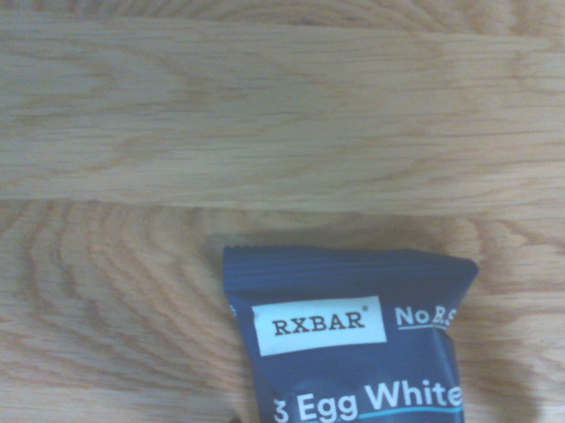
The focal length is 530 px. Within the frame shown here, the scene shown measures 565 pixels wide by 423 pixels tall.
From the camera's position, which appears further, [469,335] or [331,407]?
[469,335]

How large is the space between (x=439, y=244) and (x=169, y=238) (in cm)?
7.3

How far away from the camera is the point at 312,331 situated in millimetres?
126

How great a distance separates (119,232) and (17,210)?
0.088 ft

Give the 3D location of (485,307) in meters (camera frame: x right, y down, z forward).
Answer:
(0.055, 0.026, 0.147)

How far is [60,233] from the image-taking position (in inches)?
5.57

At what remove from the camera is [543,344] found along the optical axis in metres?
0.15

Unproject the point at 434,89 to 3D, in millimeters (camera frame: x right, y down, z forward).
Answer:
(41, -33, 145)

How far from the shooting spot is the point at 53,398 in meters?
0.14

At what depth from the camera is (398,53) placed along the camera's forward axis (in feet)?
0.47

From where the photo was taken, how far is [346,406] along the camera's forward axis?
123 millimetres

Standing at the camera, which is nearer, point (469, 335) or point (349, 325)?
point (349, 325)

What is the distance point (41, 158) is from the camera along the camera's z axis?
0.462 ft

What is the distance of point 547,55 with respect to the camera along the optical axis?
147mm

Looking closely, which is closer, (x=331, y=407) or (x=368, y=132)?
(x=331, y=407)

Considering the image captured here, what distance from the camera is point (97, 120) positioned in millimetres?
141

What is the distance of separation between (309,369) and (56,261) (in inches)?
2.82

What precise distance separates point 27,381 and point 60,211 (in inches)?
1.79

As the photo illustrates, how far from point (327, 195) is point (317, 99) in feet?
0.09

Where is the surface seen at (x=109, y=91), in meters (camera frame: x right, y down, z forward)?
(-0.045, -0.032, 0.141)

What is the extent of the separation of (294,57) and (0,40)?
77 mm
